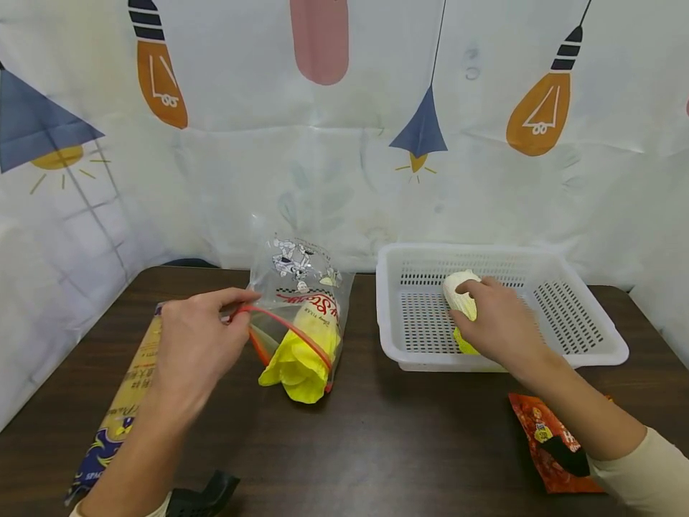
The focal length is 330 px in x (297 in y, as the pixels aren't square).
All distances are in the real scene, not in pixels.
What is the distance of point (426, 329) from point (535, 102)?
42.2 centimetres

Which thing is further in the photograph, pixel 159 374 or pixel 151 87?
pixel 151 87

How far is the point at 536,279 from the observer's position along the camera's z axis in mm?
618

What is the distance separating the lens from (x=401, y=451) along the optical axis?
0.424 meters

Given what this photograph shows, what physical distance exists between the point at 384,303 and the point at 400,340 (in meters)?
0.111

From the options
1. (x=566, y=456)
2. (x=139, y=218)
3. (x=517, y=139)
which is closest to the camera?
(x=566, y=456)

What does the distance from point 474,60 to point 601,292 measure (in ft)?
1.948

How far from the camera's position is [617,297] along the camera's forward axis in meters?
0.648

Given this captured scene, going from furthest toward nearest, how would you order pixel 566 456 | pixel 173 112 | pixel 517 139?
pixel 173 112
pixel 517 139
pixel 566 456

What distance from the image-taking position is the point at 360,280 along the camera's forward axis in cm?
69.7

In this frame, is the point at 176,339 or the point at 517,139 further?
the point at 517,139

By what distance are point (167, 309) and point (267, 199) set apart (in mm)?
328

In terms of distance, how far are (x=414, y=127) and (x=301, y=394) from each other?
453mm

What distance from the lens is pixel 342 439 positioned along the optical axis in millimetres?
442

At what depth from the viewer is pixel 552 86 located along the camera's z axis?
0.413 meters

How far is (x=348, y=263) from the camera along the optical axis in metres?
0.688

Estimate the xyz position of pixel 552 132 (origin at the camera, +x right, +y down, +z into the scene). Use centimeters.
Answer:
(30.9, -20.9, 46.4)

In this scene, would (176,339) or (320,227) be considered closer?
(176,339)

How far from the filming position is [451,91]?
0.475 metres

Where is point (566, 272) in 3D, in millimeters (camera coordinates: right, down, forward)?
(391, 27, 546)

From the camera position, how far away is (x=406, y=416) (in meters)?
0.462

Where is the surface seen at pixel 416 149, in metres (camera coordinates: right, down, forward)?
(0.108, -0.182, 0.489)

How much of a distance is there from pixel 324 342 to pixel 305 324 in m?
0.041
